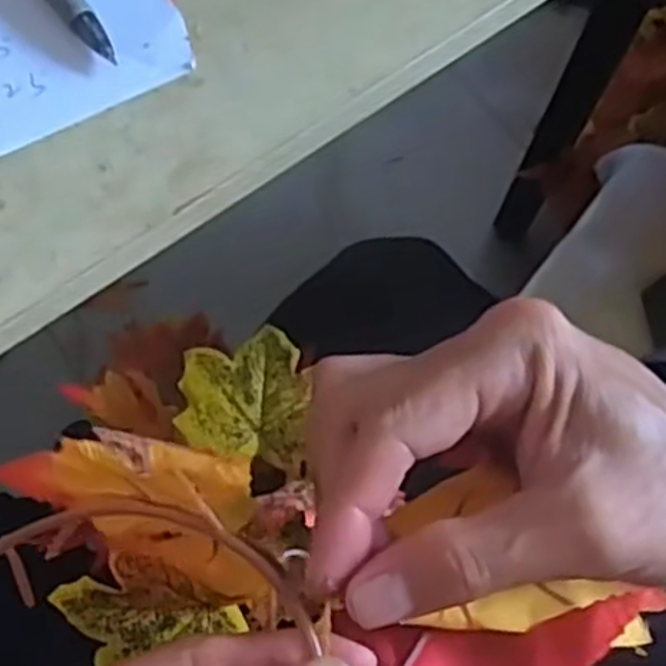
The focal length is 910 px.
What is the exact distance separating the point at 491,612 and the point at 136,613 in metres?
0.165

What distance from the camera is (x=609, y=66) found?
0.817 metres

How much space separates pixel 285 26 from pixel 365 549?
0.170 meters

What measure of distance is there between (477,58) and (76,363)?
24.39 inches

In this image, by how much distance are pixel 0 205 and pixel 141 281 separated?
846mm

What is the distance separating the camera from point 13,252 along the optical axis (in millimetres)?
267

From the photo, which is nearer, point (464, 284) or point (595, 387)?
point (595, 387)

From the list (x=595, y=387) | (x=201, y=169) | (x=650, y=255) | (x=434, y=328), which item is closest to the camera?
(x=595, y=387)

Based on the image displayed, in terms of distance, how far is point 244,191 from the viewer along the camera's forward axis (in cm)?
28.3

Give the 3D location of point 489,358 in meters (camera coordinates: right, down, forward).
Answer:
(0.040, 0.007, 0.237)

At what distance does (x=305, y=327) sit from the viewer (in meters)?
0.565

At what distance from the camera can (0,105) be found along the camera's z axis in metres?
0.283

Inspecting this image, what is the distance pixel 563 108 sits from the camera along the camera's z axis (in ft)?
2.840

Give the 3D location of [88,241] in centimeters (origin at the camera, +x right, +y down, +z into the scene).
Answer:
(-7.4, -2.8, 26.8)

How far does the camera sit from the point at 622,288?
82.1 cm

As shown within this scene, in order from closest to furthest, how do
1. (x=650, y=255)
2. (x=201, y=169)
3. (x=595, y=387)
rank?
(x=595, y=387) → (x=201, y=169) → (x=650, y=255)

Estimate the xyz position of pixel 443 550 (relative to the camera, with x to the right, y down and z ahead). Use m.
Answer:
(0.027, 0.053, 0.223)

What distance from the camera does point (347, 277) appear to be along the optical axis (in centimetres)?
57.7

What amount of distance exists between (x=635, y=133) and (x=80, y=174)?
2.664 ft

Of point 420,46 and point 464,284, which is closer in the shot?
point 420,46

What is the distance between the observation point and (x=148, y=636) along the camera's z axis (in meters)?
0.362

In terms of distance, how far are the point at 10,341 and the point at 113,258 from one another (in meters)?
0.040
